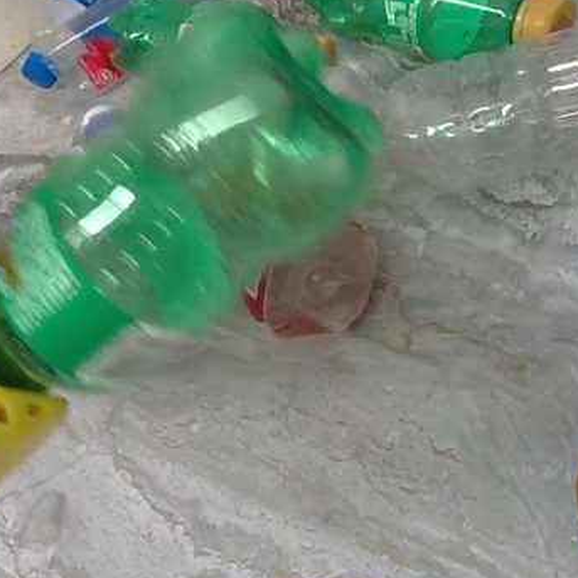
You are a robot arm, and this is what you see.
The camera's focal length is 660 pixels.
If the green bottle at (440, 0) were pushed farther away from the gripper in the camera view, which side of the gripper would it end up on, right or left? right
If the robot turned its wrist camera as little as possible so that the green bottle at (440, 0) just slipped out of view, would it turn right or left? left
